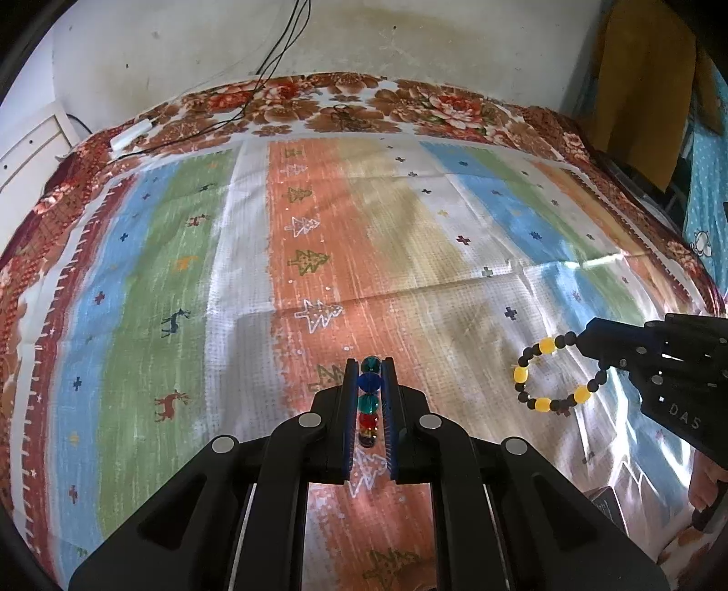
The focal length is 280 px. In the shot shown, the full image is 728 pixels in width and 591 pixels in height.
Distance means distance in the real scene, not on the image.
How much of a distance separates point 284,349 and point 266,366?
0.82 inches

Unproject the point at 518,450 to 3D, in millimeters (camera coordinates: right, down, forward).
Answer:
(42, 42, 62)

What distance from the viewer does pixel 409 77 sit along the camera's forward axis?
0.72 m

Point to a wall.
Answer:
(183, 41)

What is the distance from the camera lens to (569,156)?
29.12 inches

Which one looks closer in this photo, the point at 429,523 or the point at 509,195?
the point at 429,523

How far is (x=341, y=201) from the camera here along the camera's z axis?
0.36 meters

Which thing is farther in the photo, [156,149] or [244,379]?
[156,149]

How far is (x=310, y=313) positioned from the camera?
249mm

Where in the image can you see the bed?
(54, 182)

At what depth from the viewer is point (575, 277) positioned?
12.96 inches

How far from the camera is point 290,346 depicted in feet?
0.74

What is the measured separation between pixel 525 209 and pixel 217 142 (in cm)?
63.5

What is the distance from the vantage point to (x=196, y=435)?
164 mm

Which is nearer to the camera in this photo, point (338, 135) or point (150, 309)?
point (150, 309)

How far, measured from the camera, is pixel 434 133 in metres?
0.60

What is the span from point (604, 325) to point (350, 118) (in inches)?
27.04

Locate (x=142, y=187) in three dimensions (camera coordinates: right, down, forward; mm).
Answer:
(-423, -211, 361)

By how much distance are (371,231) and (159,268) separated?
259mm

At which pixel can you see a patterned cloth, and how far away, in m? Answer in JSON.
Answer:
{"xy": [319, 235], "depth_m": 0.315}
